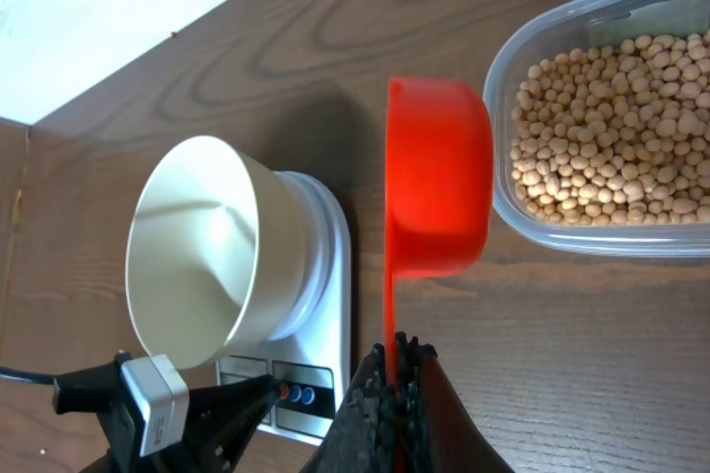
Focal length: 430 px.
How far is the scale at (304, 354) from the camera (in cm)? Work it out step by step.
Physical size ~ 20.3 cm
Opposite edges: (265, 430), (336, 200)
Size in the image = sqrt((336 - 265)**2 + (430 - 200)**2) = 241 px
Distance from the camera = focal length * physical size / size in the image = 430 * 20.3 / 241 = 36.2 cm
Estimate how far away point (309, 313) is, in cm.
32.8
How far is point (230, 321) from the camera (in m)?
0.358
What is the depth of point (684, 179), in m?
0.183
